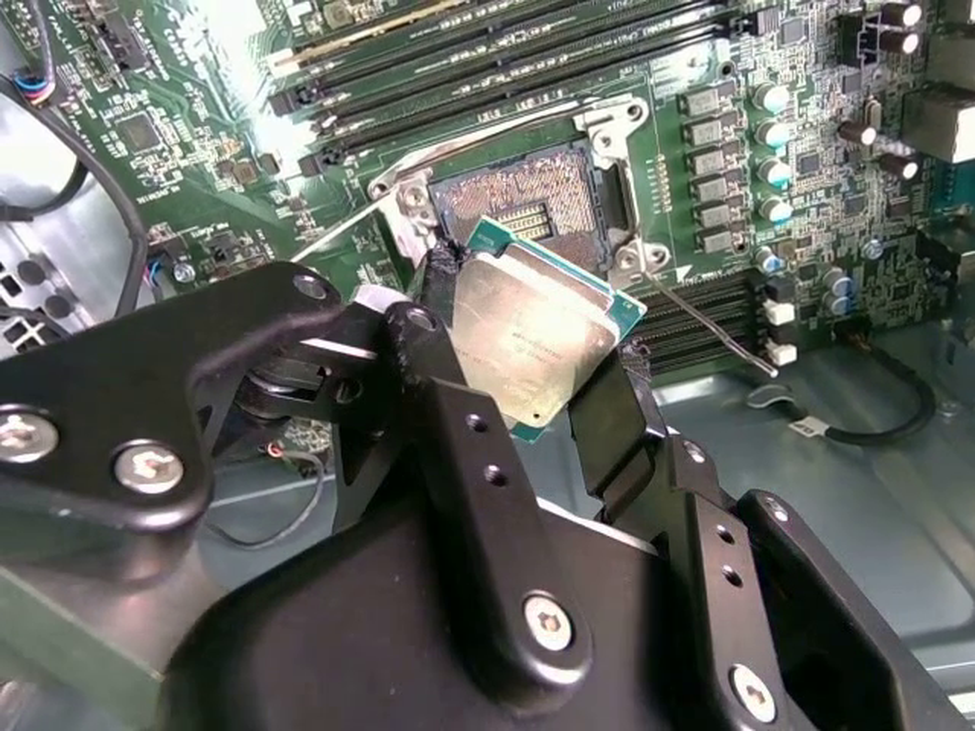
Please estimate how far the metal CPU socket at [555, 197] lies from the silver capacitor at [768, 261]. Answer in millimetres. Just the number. 86
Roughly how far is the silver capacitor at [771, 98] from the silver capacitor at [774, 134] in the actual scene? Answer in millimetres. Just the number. 12
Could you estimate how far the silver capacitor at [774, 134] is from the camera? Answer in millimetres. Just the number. 204
